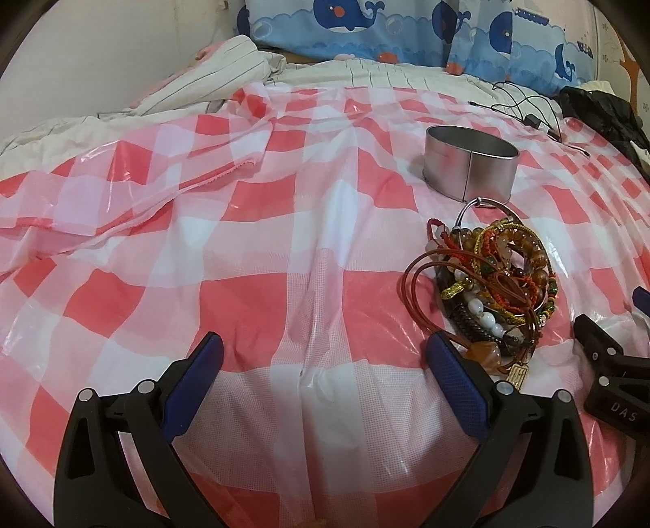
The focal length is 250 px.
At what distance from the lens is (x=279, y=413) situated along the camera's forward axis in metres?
0.084

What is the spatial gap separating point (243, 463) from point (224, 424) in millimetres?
19

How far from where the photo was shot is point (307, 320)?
11.3cm

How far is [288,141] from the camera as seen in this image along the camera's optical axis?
9.78 inches

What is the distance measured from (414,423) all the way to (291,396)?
0.164 feet

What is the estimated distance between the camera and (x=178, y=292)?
0.136 m

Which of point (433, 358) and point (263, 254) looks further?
point (263, 254)

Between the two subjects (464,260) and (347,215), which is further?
(347,215)

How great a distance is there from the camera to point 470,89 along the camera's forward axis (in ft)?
1.761

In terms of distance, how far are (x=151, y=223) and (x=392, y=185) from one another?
0.688 ft

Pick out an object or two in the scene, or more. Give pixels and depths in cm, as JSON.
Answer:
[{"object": "striped blanket", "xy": [228, 68], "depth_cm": 47.9}, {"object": "red-and-white checked plastic sheet", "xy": [260, 260], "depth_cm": 14.3}]

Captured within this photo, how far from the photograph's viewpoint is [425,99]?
0.408 metres

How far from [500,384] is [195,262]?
0.557 ft

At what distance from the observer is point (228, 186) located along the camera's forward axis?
19.9cm

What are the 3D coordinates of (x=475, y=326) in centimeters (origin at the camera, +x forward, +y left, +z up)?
(10.4, -7.5, -3.0)

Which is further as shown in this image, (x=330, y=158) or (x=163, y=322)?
(x=330, y=158)

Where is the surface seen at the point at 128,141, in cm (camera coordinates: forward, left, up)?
(20.9, 23.7, 15.1)

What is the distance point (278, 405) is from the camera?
8.6 centimetres
